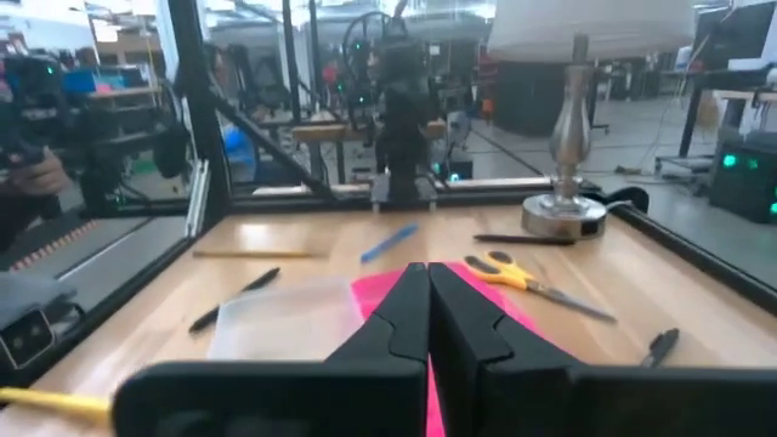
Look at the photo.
**After the black pen @ column 206, row 322 and the scissors @ column 494, row 268 trade places, the scissors @ column 494, row 268 ends up on which side of where it started in the image, left or right?**
left

**The black pen @ column 206, row 322 should sit in the middle of the final image. Adding canvas is not allowed, only trimming: which side, right or left?**
right

